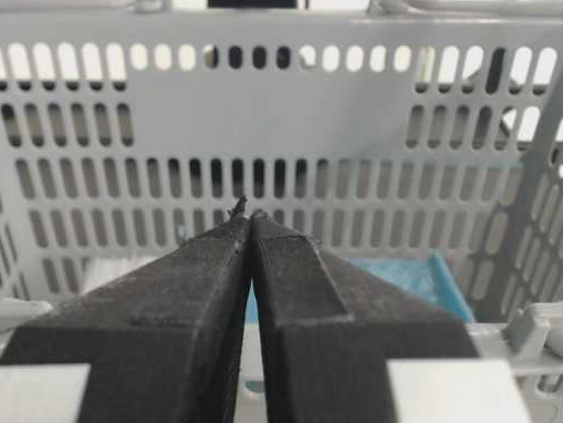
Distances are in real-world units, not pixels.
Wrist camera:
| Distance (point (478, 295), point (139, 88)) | 32.6 cm. |
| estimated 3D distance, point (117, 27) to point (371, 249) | 26.3 cm. |
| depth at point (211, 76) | 49.2 cm. |
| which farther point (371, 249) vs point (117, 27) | Point (371, 249). |
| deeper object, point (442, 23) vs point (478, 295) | Point (478, 295). |
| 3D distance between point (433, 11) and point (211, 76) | 15.8 cm. |
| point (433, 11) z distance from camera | 47.6 cm. |
